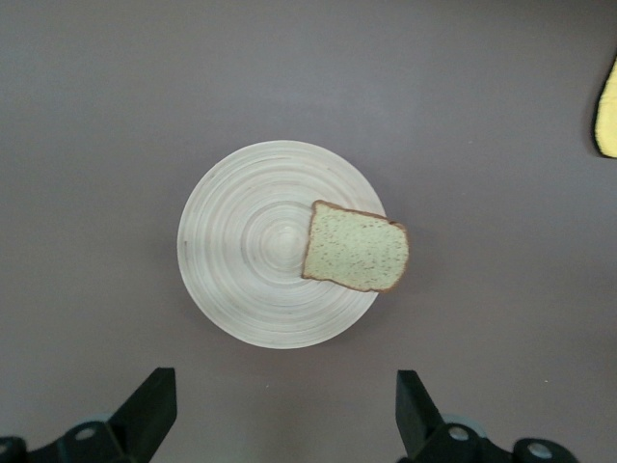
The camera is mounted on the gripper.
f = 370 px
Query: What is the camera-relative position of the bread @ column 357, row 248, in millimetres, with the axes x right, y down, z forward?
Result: [63, 17, 518]
